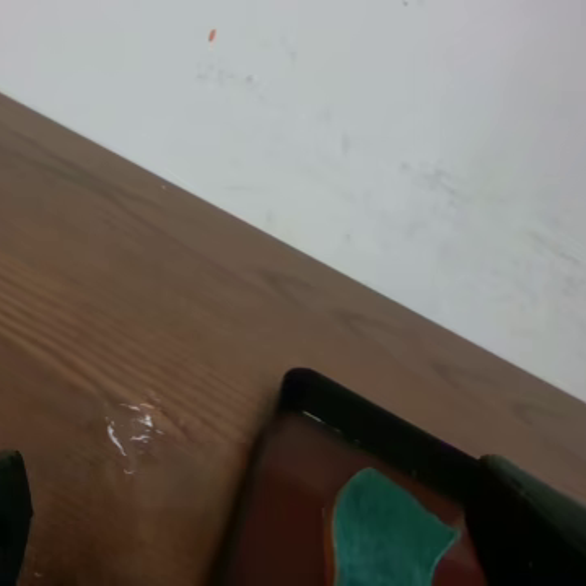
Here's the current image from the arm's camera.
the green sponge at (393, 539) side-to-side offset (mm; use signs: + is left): -79
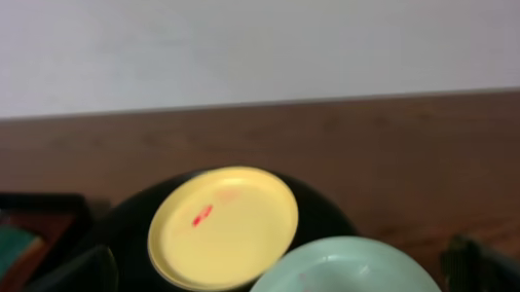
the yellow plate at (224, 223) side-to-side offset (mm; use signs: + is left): 61
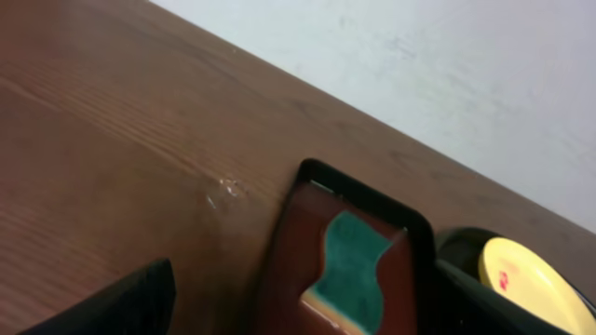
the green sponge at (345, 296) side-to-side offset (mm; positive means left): -42
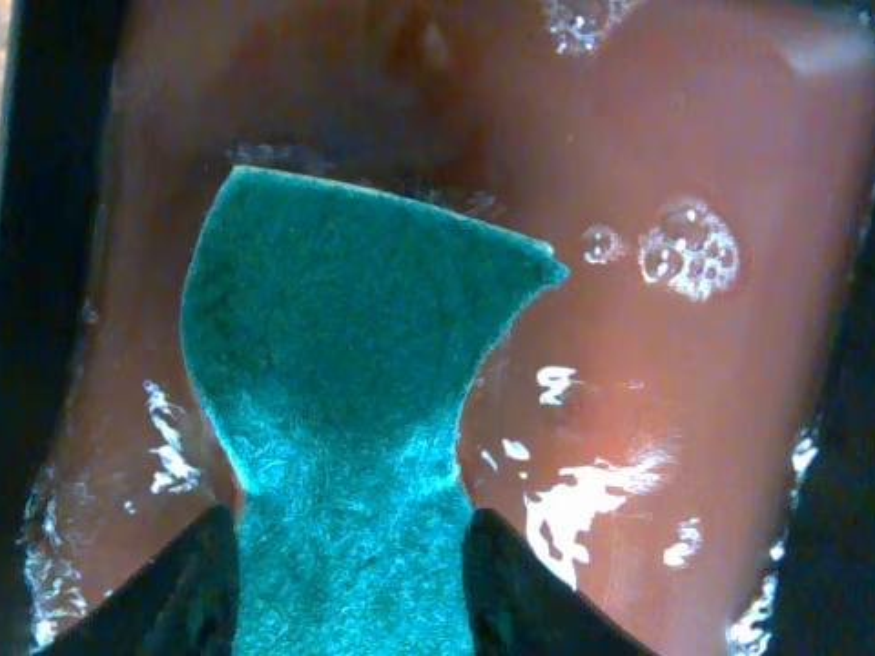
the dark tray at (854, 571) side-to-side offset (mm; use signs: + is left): -116
